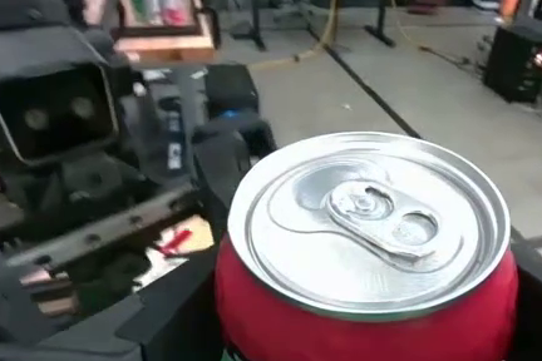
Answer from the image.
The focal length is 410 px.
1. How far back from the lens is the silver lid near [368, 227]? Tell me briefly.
About 7.6 cm from the camera.
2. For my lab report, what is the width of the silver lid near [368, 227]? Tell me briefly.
Roughly 5.3 cm.
